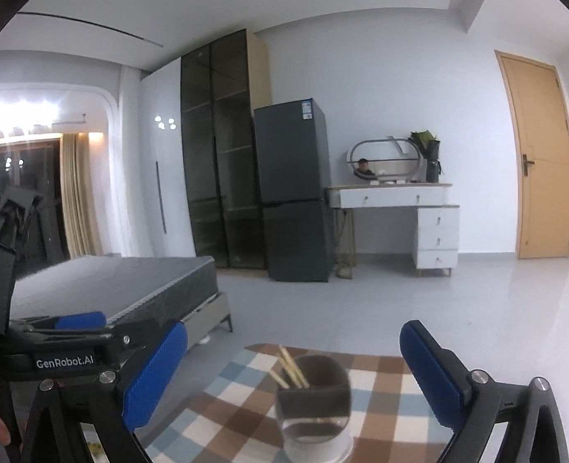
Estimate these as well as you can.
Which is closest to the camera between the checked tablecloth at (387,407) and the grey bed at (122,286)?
the checked tablecloth
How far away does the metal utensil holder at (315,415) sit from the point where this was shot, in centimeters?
about 30.9 centimeters
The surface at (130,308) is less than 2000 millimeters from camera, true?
yes
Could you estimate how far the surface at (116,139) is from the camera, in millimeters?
about 2293 millimeters
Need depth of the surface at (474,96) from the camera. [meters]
about 1.629 meters
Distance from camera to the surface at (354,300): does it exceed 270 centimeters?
no
